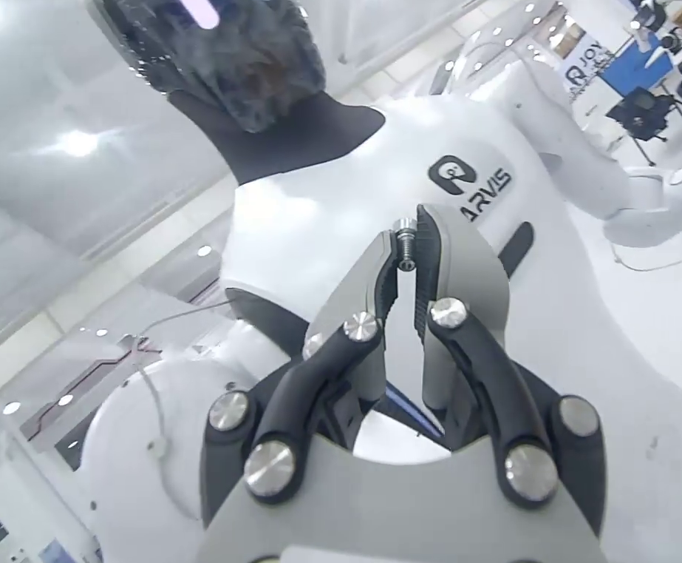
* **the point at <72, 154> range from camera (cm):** 351.2
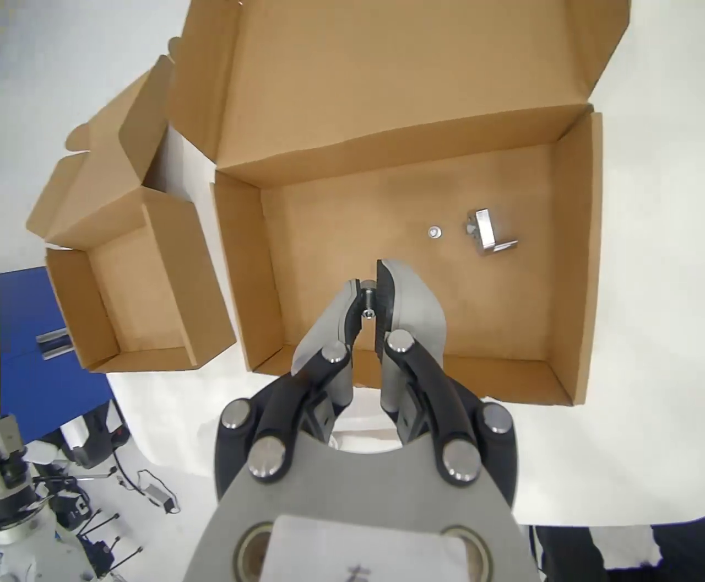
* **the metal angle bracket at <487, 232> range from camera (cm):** 23.0
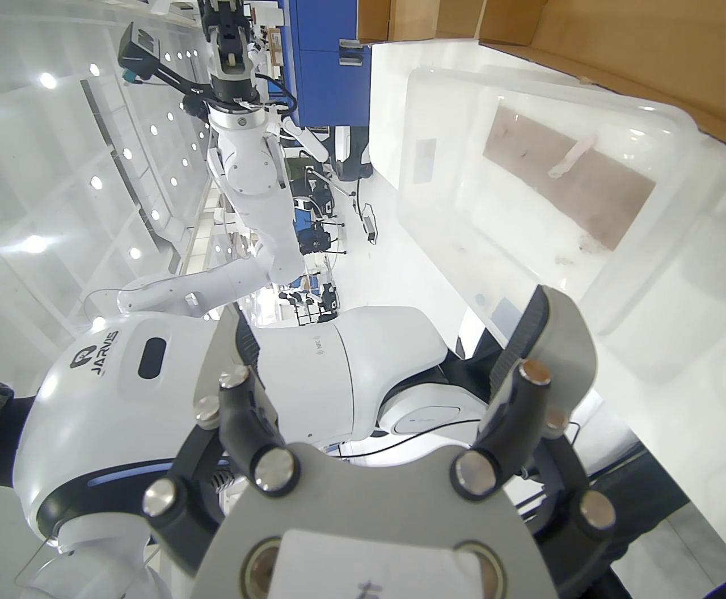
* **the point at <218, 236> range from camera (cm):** 562.1
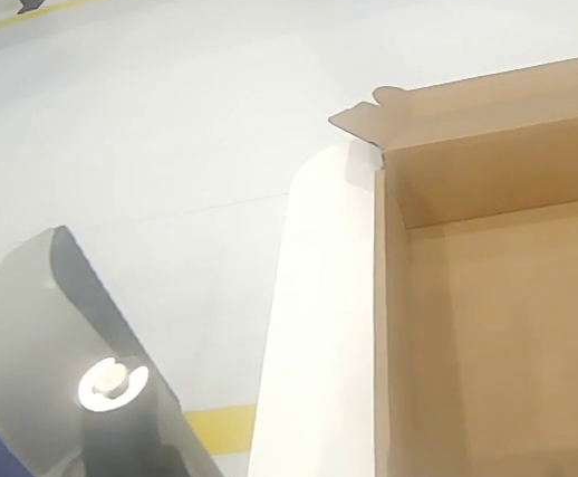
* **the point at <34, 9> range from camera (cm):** 338.3
